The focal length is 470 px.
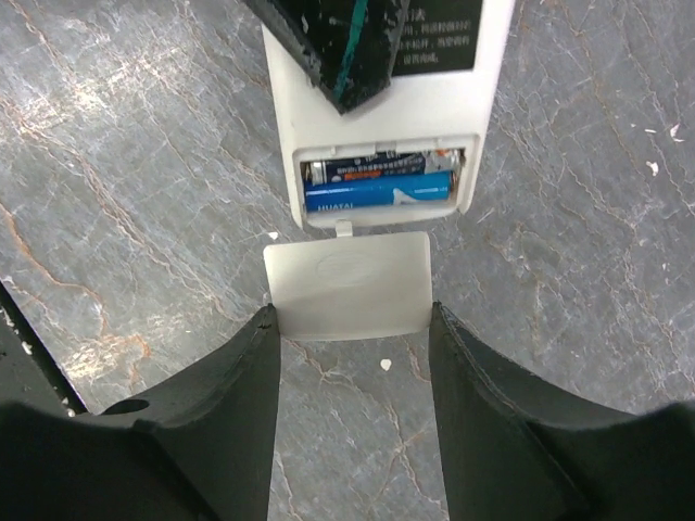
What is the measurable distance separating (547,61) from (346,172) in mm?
192

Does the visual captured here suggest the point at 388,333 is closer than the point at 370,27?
No

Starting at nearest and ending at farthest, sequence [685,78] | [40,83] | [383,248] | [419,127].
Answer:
[419,127]
[383,248]
[40,83]
[685,78]

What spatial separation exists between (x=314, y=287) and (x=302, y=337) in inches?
0.71

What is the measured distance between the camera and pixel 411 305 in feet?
0.467

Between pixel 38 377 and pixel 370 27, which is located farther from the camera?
pixel 38 377

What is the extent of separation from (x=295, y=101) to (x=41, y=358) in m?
0.206

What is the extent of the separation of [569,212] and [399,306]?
0.596ft

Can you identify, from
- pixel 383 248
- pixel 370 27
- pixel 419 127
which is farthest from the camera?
pixel 383 248

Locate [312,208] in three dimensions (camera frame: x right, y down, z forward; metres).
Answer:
(-0.010, -0.014, 0.131)

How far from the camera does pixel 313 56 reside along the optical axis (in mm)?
92

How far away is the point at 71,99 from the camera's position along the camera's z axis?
0.701 feet

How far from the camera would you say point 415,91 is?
0.108 m

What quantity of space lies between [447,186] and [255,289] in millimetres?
144

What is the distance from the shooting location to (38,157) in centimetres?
21.6

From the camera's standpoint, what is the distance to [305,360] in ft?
0.854

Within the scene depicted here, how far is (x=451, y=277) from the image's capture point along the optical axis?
0.268 metres

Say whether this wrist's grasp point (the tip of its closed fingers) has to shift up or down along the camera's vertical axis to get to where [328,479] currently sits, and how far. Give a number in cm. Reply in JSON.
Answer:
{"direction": "down", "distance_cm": 11.2}

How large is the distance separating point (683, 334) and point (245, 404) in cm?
33.3

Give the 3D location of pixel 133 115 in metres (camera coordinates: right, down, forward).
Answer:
(-0.099, -0.067, 0.220)

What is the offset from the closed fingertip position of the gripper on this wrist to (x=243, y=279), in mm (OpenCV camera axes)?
(-57, -8, 96)

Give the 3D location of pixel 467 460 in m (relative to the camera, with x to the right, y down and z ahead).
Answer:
(0.024, 0.040, 0.092)

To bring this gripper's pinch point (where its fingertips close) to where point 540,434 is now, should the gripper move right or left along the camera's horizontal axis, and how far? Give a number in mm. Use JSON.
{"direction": "right", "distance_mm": 20}

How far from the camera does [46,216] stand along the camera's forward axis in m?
0.221

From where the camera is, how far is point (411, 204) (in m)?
0.133

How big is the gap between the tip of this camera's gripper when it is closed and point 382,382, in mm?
135

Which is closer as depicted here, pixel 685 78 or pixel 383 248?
pixel 383 248
